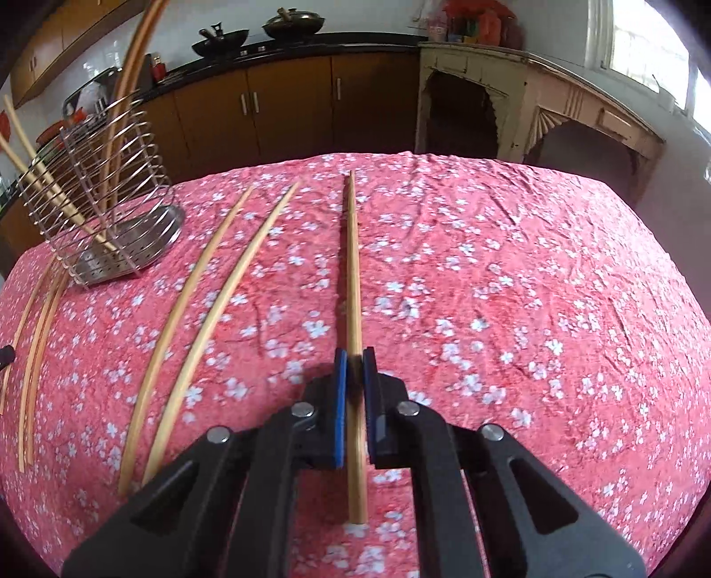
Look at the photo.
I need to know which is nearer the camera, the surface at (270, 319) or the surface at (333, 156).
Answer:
the surface at (270, 319)
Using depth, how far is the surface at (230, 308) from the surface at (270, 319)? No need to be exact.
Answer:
3 centimetres
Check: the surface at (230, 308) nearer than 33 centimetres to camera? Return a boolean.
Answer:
true
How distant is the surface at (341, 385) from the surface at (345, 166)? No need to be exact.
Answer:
23 centimetres
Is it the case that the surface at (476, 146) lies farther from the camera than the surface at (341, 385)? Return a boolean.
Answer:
true
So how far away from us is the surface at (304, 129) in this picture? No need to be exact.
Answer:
111 centimetres
